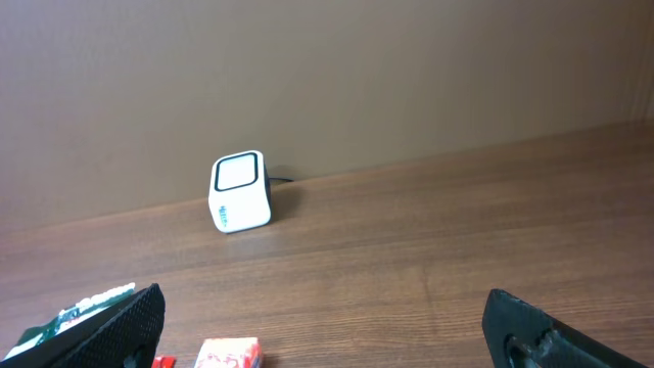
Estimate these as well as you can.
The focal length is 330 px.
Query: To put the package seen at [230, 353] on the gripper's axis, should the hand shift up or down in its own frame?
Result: Down
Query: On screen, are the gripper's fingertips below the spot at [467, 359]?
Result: Nope
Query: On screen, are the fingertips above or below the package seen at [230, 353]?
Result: Above
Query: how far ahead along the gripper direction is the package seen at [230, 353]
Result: Roughly 11.0 centimeters
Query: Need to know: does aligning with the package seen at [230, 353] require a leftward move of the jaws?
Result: Yep
